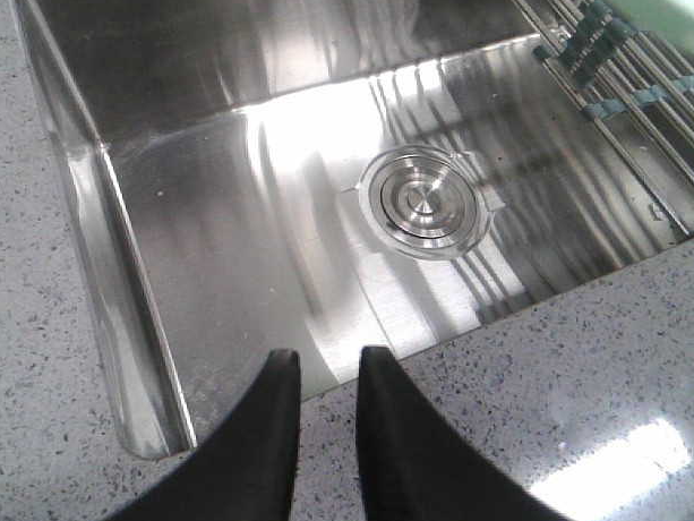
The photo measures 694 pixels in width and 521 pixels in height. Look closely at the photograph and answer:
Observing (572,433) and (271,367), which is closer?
(271,367)

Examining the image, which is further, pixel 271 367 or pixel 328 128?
pixel 328 128

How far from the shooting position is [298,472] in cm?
24.0

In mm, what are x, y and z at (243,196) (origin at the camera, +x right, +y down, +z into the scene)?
(-98, -60, 518)

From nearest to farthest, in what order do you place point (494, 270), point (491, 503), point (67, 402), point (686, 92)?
point (491, 503) < point (67, 402) < point (686, 92) < point (494, 270)

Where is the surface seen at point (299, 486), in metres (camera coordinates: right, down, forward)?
(-0.020, 0.095, 0.238)

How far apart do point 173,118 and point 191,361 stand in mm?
241

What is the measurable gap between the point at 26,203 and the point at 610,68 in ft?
1.469

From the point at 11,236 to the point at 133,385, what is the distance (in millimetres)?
95

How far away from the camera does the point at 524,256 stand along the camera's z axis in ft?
1.756

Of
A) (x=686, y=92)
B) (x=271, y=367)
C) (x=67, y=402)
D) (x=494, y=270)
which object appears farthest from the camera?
(x=494, y=270)

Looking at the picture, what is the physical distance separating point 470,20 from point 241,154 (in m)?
0.286

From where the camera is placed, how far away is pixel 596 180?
1.843 ft

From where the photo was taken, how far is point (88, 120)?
483mm

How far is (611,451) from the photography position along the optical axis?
9.98 inches

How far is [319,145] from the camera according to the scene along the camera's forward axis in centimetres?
55.6

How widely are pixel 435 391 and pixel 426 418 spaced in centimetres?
17.5

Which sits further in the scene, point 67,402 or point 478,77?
point 478,77

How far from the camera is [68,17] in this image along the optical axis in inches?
15.87

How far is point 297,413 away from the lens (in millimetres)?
93

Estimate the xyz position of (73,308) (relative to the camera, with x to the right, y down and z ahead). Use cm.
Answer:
(-12.6, 2.2, 25.3)

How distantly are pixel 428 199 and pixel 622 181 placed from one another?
191 millimetres

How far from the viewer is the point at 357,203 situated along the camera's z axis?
541mm
